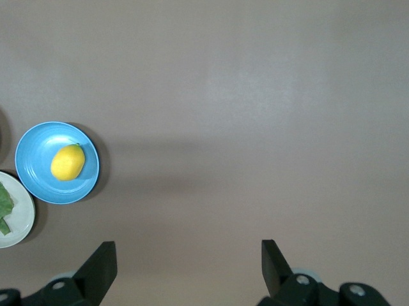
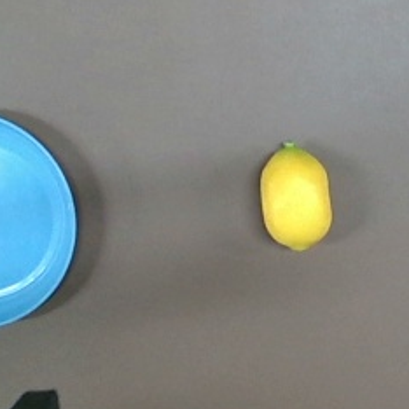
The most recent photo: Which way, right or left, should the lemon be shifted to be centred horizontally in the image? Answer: left
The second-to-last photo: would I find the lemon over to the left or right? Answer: left
